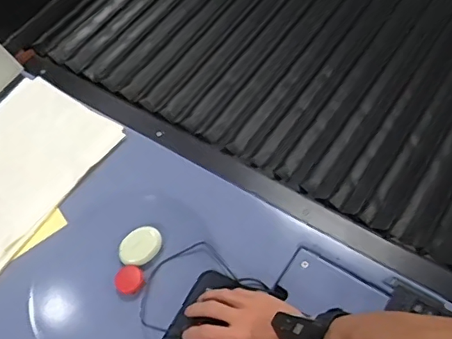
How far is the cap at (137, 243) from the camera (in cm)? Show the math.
Edges: (119, 246), (162, 246)
Actual span ≈ 6.2 cm
Apparent span = 162 − 119 = 43 px
Focal length ≈ 500 px
Distance from the camera = focal length × actual span / apparent span = 500 × 6.2 / 43 = 72.1 cm
